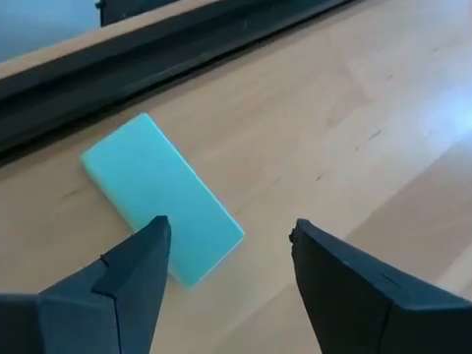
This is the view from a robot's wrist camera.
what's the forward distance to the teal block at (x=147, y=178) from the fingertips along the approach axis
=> 1.2 centimetres
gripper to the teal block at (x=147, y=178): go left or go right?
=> left
